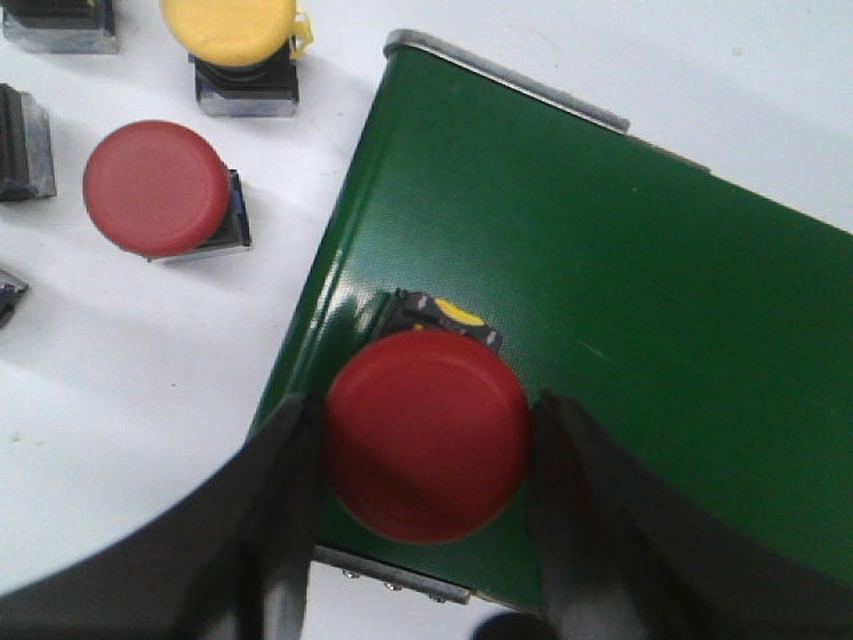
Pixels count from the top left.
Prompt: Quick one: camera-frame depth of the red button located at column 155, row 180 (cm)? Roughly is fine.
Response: Depth: 18 centimeters.

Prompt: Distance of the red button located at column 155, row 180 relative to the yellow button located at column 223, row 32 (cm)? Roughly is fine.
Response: They're about 5 centimeters apart.

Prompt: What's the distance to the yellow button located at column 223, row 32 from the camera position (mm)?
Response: That's 189 millimeters.

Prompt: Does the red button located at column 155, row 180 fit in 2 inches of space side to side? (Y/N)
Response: Y

